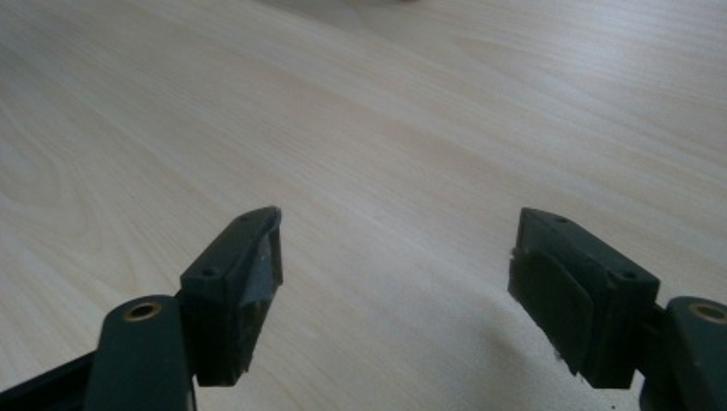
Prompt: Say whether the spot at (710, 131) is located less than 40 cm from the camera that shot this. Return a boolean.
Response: True

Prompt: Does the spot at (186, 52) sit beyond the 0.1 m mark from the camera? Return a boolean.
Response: True

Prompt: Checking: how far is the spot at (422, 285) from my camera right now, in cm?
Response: 14 cm.

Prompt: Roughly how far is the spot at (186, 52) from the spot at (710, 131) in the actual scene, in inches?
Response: 11 in.

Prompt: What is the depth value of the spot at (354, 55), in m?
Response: 0.21 m.

